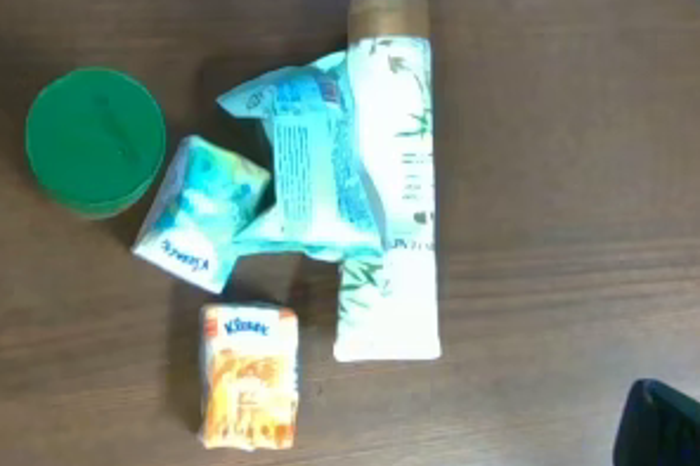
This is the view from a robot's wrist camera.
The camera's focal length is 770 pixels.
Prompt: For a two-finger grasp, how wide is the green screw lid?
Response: 0.063 m.

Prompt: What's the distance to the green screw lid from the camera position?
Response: 0.362 m.

